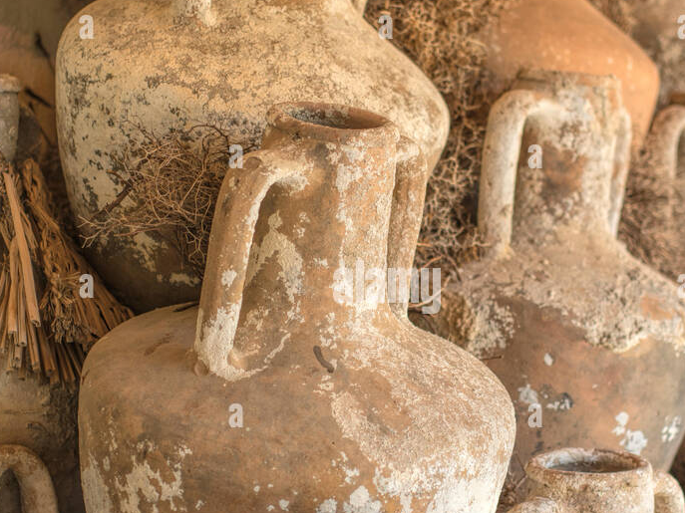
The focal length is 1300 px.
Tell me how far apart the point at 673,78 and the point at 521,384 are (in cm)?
88

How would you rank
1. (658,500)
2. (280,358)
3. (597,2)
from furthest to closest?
1. (597,2)
2. (658,500)
3. (280,358)

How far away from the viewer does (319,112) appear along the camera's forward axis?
139 cm

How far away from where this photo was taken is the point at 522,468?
65.0 inches

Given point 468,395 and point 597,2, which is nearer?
point 468,395

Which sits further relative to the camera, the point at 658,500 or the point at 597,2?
the point at 597,2

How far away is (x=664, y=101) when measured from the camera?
2305 mm

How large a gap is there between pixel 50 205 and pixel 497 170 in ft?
1.86

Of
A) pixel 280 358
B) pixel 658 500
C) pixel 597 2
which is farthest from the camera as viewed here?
pixel 597 2

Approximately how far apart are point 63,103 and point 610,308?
72 centimetres

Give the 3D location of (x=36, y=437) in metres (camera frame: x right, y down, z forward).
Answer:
(-0.36, 0.22, 1.55)

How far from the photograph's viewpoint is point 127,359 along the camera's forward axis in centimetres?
134

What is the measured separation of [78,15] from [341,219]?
0.52m

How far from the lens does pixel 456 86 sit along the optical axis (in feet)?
6.05

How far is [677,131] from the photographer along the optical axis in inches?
78.4

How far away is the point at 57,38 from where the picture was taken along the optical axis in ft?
6.87

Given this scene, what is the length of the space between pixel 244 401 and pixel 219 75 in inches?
16.0

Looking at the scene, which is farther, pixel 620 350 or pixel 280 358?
pixel 620 350

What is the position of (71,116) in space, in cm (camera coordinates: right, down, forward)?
(-32, -16, 155)

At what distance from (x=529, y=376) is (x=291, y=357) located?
0.46m

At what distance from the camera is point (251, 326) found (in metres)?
1.29

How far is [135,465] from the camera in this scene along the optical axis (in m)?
1.25

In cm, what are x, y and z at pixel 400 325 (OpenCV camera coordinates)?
(6, 7, 138)
